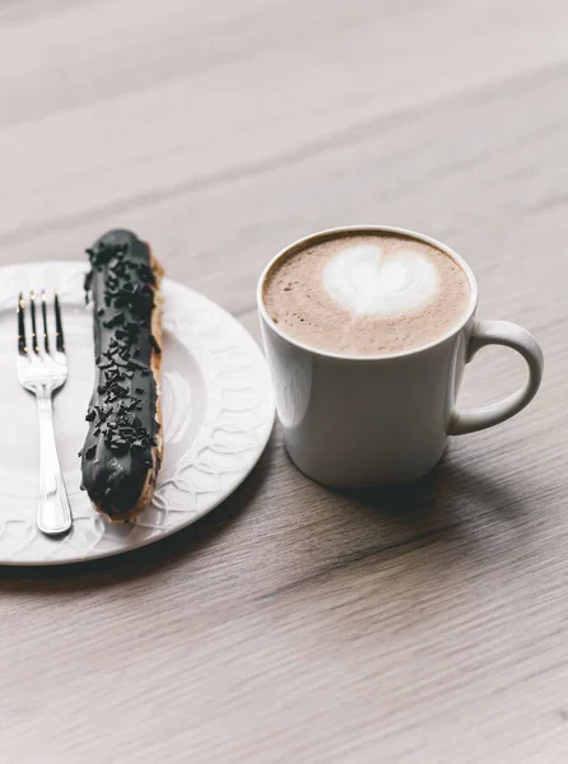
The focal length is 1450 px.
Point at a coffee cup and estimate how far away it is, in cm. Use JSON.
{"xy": [382, 371], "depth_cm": 54.2}
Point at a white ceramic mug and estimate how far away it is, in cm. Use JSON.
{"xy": [385, 391], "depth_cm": 55.0}
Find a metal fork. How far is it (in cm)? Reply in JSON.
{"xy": [45, 383], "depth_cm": 62.8}
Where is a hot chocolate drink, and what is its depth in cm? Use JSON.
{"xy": [366, 293], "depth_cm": 57.3}
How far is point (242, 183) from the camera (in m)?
0.78
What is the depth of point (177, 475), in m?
0.59
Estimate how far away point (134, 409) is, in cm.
58.2
